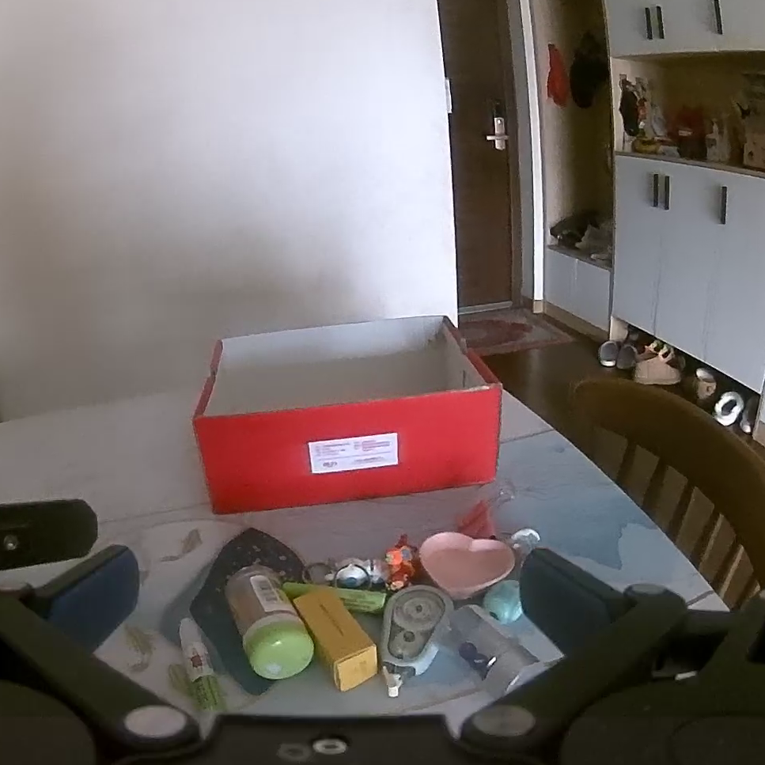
What is wider in real life, the pink heart-shaped bowl located at (464, 566) or the red cardboard box located at (376, 408)?
[A] the red cardboard box [B] the pink heart-shaped bowl
Answer:
A
Take the red cardboard box located at (376, 408) as the reference point: in the frame, is the pink heart-shaped bowl located at (464, 566) up or down from it?
[A] down [B] up
Answer:
A
